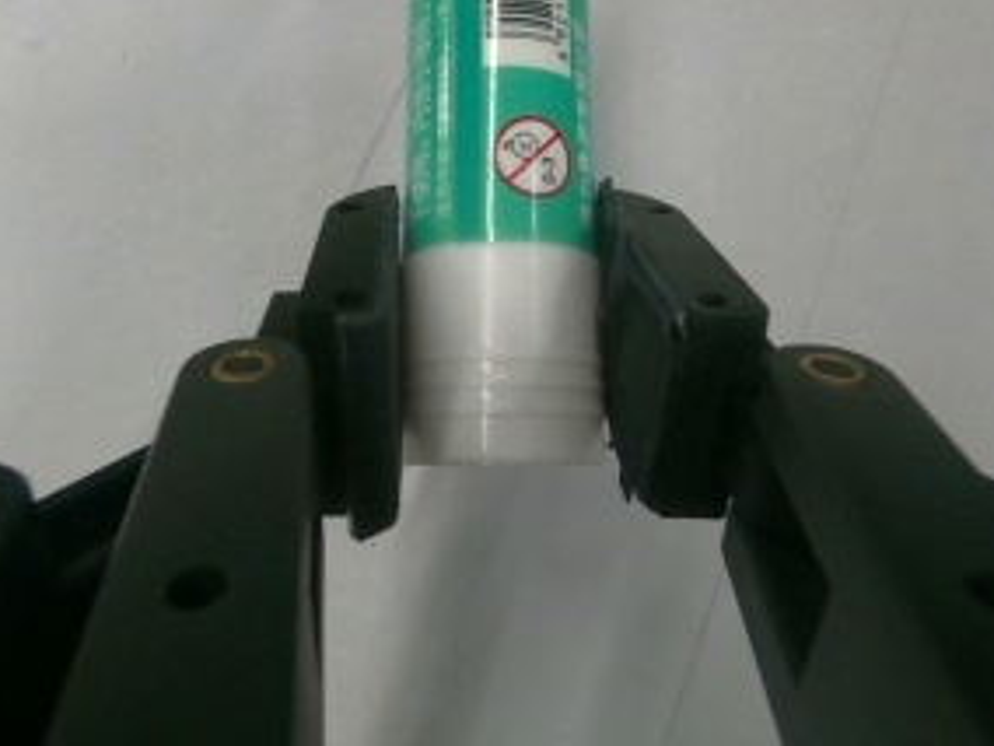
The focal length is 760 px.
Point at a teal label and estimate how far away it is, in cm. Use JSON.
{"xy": [498, 26], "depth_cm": 8.6}
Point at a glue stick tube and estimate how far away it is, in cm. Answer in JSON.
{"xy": [502, 397], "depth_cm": 8.1}
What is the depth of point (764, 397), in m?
0.072
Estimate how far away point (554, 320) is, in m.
0.082
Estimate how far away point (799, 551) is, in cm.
7.1
